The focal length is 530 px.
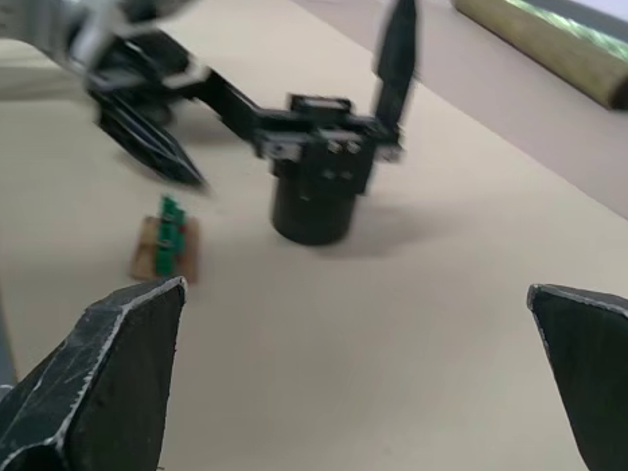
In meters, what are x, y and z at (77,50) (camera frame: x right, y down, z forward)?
(-0.146, -0.114, 0.325)

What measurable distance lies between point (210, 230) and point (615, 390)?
225 millimetres

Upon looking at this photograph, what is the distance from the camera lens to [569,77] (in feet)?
1.831

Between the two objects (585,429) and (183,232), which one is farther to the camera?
(183,232)

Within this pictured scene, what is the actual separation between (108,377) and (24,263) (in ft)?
0.660

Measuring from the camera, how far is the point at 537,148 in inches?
17.24

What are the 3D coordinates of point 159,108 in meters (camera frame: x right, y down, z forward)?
(-0.099, -0.081, 0.338)

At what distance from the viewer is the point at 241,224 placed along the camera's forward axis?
0.938 ft

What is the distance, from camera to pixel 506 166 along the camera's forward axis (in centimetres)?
39.8

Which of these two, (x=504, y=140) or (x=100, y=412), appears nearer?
(x=100, y=412)

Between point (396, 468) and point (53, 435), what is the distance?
0.150 m

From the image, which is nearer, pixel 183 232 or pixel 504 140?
pixel 183 232

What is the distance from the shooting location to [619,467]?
0.076m

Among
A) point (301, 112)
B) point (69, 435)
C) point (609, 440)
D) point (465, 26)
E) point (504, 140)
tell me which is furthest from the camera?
point (465, 26)

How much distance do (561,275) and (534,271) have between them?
0.016 metres

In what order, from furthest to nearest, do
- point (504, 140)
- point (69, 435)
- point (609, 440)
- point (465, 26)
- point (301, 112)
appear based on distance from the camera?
point (465, 26), point (504, 140), point (301, 112), point (609, 440), point (69, 435)

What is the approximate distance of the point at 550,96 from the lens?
0.568m

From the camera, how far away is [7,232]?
255 millimetres

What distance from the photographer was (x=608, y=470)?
79 mm

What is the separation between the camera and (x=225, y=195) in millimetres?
304

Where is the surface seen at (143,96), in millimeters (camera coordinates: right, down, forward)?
(-106, -86, 327)

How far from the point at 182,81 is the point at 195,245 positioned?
13.8 centimetres
